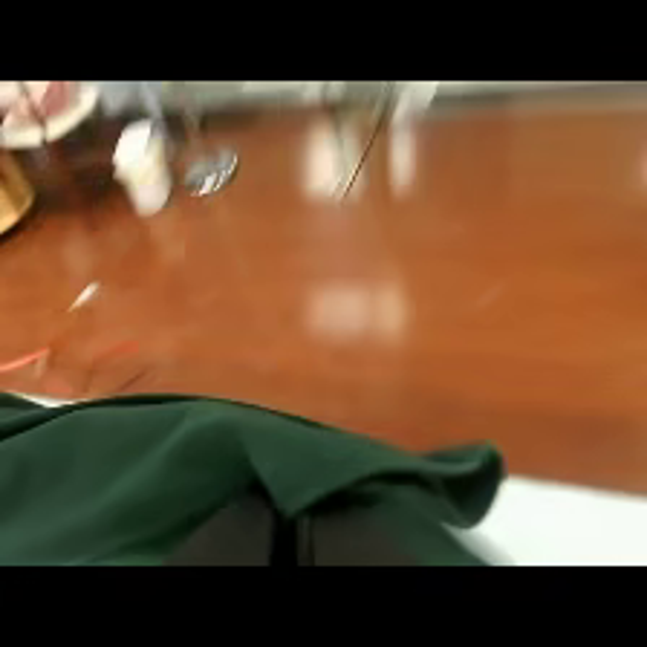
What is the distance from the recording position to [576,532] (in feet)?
2.309

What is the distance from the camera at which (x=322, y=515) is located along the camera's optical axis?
0.164 meters

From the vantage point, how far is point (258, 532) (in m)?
0.154

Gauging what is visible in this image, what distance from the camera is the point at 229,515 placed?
0.160 m

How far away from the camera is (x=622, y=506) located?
708mm

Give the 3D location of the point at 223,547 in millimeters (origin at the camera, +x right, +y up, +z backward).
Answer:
(-12, -39, -139)

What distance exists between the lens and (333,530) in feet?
0.503

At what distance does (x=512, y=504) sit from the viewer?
73.9 centimetres

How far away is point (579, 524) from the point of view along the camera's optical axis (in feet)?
2.324

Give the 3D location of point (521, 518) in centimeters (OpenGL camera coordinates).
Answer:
(26.4, -17.5, -72.7)

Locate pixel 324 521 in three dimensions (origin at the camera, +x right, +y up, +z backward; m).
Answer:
(0.011, -0.039, -0.160)

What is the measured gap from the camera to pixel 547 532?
71.2 cm
